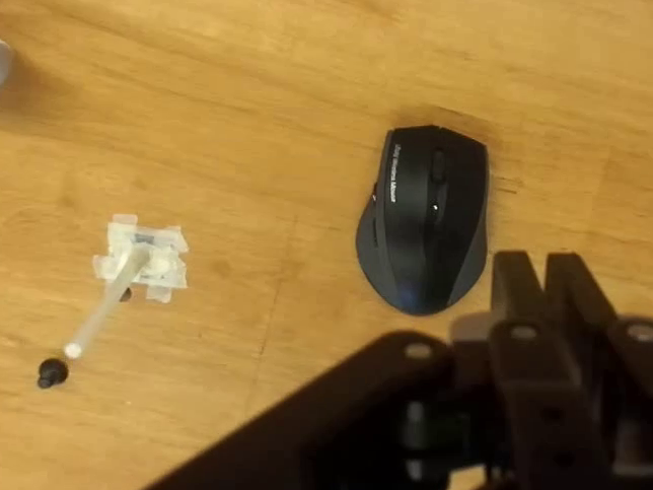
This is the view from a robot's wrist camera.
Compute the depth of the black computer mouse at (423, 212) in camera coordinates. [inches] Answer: 14.7 in
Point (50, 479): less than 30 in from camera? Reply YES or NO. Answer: YES
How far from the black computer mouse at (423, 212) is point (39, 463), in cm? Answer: 26.2 cm
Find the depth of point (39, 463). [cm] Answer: 44.5 cm
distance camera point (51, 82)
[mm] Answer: 388 mm
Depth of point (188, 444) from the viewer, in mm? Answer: 442 mm
